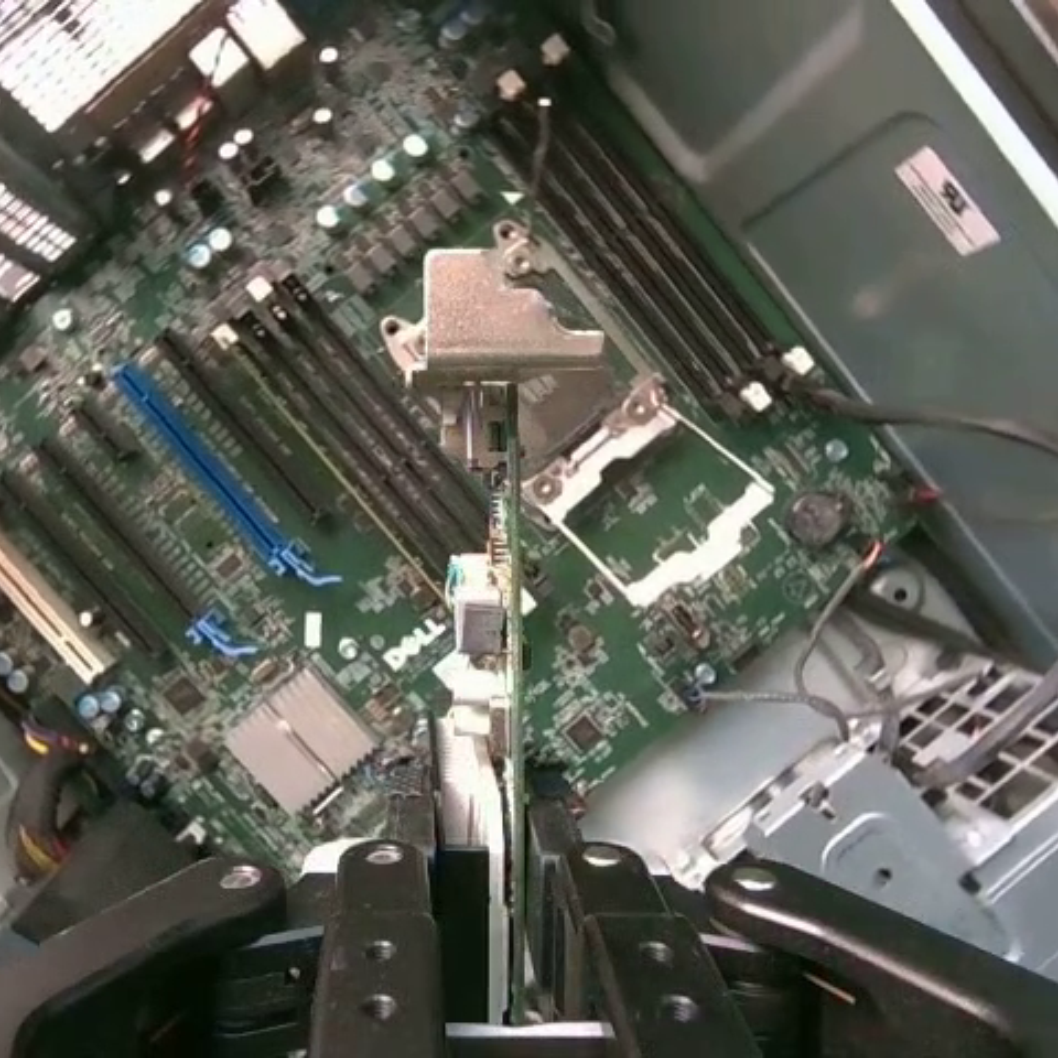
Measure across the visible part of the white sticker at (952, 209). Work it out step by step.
True size ~ 3.1 cm
Edges: (910, 157), (983, 248)
Size in pixels = sqrt((983 - 910)**2 + (248 - 157)**2) = 117 px
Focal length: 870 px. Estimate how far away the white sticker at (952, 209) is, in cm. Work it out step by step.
Distance = focal length * true size / size in pixels = 870 * 3.1 / 117 = 23.1 cm
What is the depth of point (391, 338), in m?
0.33
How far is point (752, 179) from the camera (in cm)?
29.2
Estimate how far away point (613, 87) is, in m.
0.32
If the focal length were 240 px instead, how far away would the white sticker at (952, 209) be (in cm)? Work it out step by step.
Distance = focal length * true size / size in pixels = 240 * 3.1 / 117 = 6.4 cm
